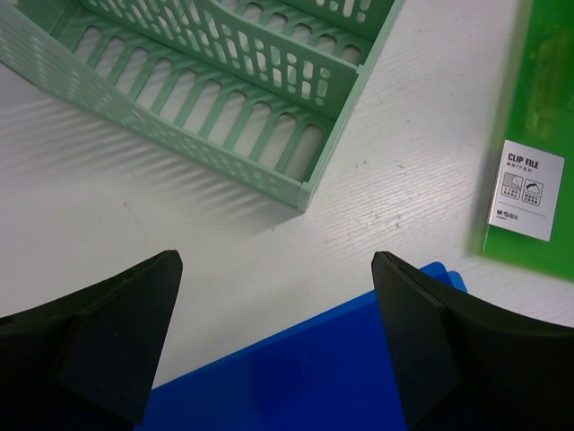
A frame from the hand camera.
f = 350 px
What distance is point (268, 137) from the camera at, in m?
0.288
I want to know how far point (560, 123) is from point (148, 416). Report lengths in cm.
40.2
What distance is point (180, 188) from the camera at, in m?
0.285
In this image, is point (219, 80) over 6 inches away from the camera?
Yes.
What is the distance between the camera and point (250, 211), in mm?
282
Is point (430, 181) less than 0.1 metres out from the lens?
No.
